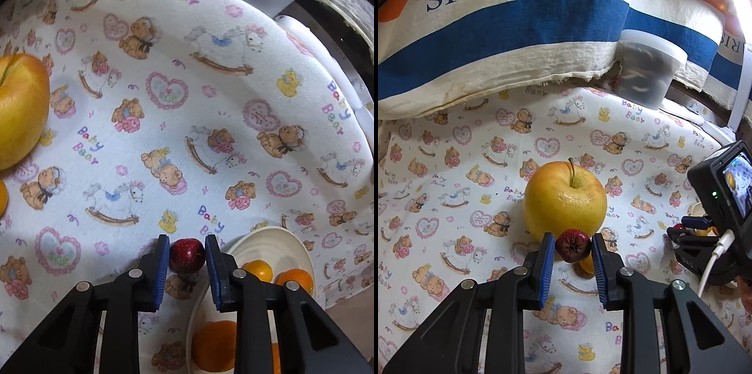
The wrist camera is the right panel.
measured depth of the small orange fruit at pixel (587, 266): 6.2 inches
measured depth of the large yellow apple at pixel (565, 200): 5.9 inches
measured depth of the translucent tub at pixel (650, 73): 7.2 inches
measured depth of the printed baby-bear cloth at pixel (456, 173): 9.6 inches
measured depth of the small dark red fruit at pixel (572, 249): 4.7 inches
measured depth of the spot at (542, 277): 2.9 inches
